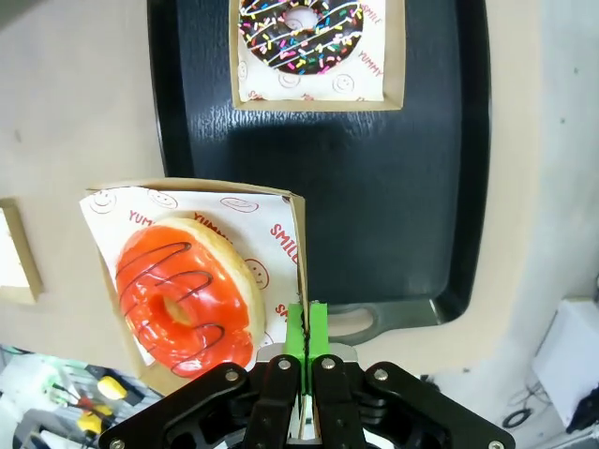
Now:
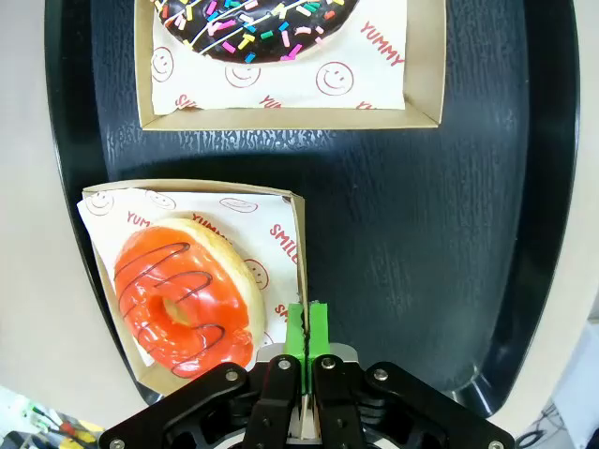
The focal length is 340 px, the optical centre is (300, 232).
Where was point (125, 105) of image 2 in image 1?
[206, 95]
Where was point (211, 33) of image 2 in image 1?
[281, 57]
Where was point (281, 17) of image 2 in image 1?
[320, 51]
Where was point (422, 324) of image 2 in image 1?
[402, 241]
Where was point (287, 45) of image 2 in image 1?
[321, 66]
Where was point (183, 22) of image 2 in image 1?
[265, 49]
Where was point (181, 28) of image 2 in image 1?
[263, 53]
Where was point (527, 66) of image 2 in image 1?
[460, 71]
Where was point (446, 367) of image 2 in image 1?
[422, 278]
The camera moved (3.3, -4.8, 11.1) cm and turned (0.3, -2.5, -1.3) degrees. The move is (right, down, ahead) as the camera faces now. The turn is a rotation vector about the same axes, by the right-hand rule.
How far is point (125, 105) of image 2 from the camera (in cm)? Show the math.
Match in image 1: (206, 95)
Lens distortion: too large to triangulate
Depth ≈ 17.0 cm
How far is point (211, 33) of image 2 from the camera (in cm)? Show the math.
Match in image 1: (281, 57)
Lens distortion: too large to triangulate
Depth ≈ 11.3 cm
